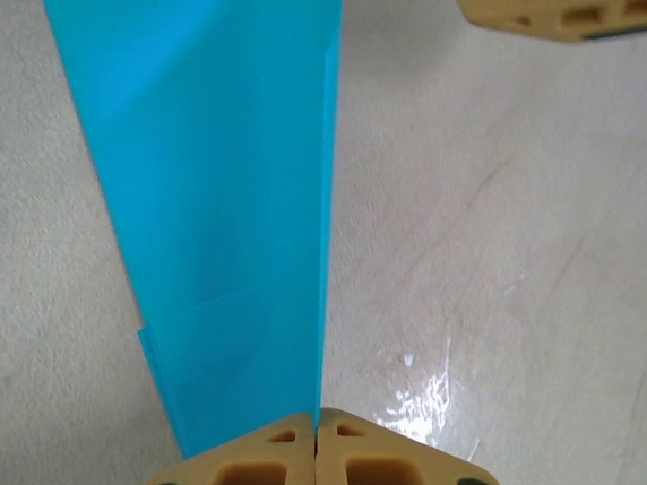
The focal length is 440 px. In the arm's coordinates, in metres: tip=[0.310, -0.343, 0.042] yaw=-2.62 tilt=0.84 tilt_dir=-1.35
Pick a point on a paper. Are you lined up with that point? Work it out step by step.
Paper: at (224, 227)
Spot straight below the gripper: (283, 427)
Error right in the picture ≈ -0.019 m
Error up in the picture ≈ 0.054 m
Picture right, in the arm's axes = (cos(yaw), sin(yaw)) = (cos(-2.62), sin(-2.62)) = (-0.867, -0.498)
Picture up, in the arm's axes = (-sin(yaw), cos(yaw)) = (0.498, -0.867)
Move = error right × picture right + error up × picture up = -0.019 × (-0.867, -0.498) + 0.054 × (0.498, -0.867) = (0.043, -0.037) m
New position = tip + move = (0.310, -0.343) + (0.043, -0.037) = (0.353, -0.380) m
Distance to move = √(0.043² + (-0.037)²) = 0.057 m
Lined up (within 0.02 m)? 0.057 ≥ 0.02, so no
